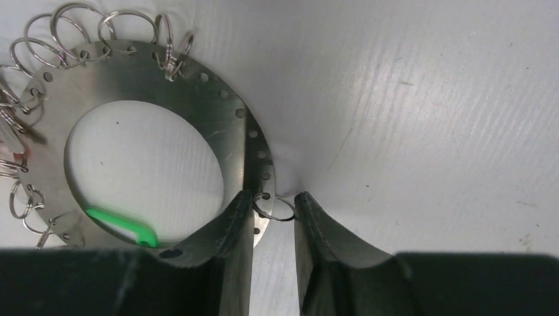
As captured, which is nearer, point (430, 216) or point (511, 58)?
point (511, 58)

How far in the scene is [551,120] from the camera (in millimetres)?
128

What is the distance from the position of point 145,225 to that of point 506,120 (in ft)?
0.63

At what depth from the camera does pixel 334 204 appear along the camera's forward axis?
154 millimetres

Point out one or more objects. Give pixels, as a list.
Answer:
- keyring (170, 65)

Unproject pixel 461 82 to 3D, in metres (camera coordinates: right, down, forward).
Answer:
(0.078, -0.033, 0.126)

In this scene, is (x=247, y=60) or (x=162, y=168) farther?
(x=162, y=168)

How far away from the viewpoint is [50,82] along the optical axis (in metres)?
0.14

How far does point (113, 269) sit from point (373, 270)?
31 millimetres

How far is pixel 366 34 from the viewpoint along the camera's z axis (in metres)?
0.12

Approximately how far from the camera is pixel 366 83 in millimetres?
130

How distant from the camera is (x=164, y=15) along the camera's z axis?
12.8 cm

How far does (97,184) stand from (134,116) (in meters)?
0.05

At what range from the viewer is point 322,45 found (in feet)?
0.41

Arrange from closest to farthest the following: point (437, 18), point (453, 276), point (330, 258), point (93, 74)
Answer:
1. point (453, 276)
2. point (330, 258)
3. point (437, 18)
4. point (93, 74)

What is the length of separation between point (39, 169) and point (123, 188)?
0.05 metres

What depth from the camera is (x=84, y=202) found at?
0.17 m

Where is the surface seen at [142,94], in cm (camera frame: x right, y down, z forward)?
(-6.6, -3.1, 14.2)
